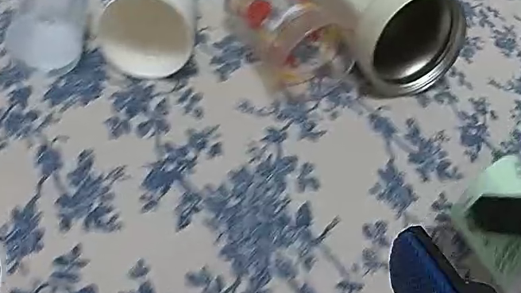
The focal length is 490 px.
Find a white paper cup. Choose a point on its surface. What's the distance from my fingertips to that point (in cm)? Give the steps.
Where the fingertips would meet: at (195, 224), depth ≈ 13.1 cm
White paper cup: at (148, 31), depth ≈ 34.8 cm
Ahead = object depth − fingertip depth = 34.8 − 13.1 = 21.7 cm
Right of the fingertips ≈ -3.5 cm
Down from the fingertips ≈ -8.3 cm
Distance = √(ahead² + right² + down²) = √(21.7² + (-3.5)² + (-8.3)²) = 23.5 cm
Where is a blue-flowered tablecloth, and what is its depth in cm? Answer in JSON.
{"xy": [119, 191], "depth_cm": 29.0}
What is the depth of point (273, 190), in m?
0.295
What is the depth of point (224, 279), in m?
0.249
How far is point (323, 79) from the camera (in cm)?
37.1
